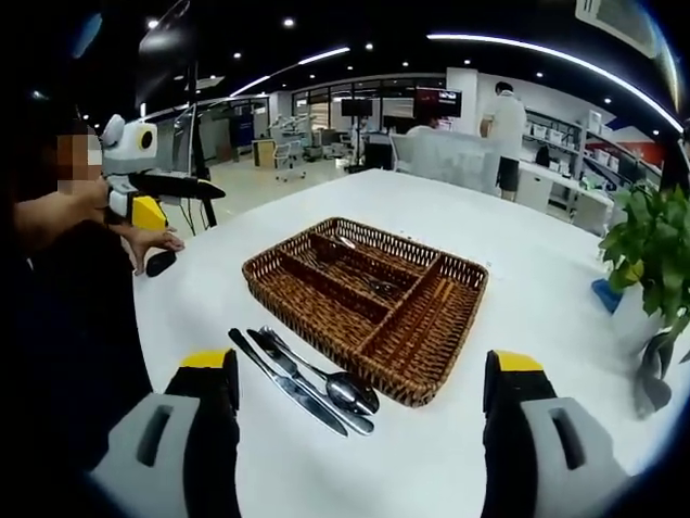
Q: What's the range from the camera to the loose utensils at (308, 389) (centimeters)? Round it. Just the number.
A: 25
Q: Depth of the tray at (417, 351) from the viewer (centimeters)? Round it. Just the number.
A: 28
Q: Where along the depth axis is the table at (541, 291), counting from the camera (centimeters)? Round it. Just the number.
A: 35
Q: The surface at (266, 349) vs the surface at (442, 395): how much deeper into the scene is the first (centimeters)? Round it. Just the number.
A: 7
Q: How far into the scene is the surface at (511, 225), counting from the camera (centimeters)? Round it. Just the number.
A: 60
